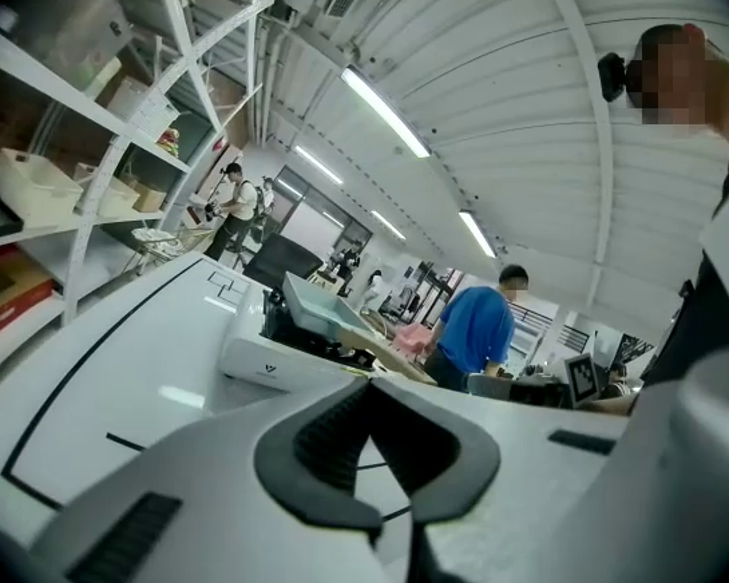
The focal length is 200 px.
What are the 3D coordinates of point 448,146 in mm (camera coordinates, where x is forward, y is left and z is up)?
(2001, -1017, 1756)

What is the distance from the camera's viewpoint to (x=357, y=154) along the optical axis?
130.65 inches

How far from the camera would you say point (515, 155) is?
1.530m

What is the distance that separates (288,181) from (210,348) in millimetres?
5247

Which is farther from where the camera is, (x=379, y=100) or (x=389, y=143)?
(x=389, y=143)

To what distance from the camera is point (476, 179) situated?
2.239 meters

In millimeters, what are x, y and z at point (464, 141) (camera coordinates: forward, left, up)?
(1785, -1121, 1684)

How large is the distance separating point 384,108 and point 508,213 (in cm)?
217.6

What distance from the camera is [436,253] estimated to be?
4623 mm

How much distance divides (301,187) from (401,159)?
2774 mm

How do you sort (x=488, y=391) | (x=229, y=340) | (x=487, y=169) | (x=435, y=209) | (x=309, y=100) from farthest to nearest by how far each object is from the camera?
(x=435, y=209)
(x=309, y=100)
(x=487, y=169)
(x=229, y=340)
(x=488, y=391)

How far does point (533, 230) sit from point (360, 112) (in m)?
2.986

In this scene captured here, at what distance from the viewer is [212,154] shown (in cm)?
143.2

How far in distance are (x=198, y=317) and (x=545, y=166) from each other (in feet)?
8.864

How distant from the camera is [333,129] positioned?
9.462ft

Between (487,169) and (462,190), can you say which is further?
(462,190)

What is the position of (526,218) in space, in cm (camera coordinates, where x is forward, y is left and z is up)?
(224.0, -224.2, 99.5)

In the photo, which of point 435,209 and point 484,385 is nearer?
point 484,385

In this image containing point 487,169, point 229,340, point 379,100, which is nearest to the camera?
point 229,340

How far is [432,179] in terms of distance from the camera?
2.831 metres

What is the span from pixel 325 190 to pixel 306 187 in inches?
18.17

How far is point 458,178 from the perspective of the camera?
96.36 inches

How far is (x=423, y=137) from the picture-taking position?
6.864 feet
